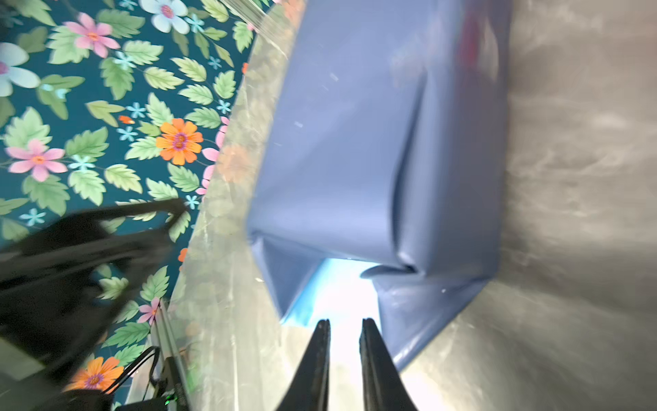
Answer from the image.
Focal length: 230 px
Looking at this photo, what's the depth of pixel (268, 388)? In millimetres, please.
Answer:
It's 209 millimetres away.
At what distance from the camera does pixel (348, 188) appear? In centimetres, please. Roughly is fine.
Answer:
9 centimetres or so.
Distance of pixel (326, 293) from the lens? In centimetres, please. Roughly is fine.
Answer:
Roughly 19 centimetres from the viewpoint.
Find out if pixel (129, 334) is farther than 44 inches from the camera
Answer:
no
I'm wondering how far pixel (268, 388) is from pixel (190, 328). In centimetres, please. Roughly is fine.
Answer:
Around 25 centimetres.
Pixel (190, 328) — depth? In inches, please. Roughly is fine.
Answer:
Maybe 15 inches.
